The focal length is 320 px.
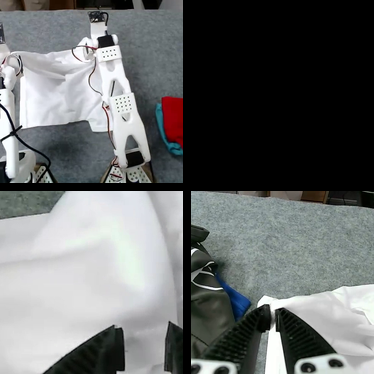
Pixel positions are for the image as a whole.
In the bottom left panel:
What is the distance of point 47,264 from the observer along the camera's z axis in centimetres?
14.6

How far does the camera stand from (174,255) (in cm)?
13.4

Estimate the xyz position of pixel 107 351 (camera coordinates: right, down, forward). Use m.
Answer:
(0.006, 0.026, 0.119)

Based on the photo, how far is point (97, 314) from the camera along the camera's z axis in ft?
0.462

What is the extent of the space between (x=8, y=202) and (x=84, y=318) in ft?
0.239

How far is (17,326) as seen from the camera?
14.9 centimetres

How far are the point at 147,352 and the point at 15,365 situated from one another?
2.33 inches

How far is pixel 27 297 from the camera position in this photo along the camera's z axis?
147 mm

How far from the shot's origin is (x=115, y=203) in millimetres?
135

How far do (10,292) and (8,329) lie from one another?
1.7 centimetres

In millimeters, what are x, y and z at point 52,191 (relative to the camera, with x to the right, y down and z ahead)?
(-19, -45, 165)

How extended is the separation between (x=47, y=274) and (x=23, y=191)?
50 mm

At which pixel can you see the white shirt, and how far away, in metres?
(95,267), 0.140 metres

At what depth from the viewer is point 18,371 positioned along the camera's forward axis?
150mm

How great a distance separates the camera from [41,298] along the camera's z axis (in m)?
0.146
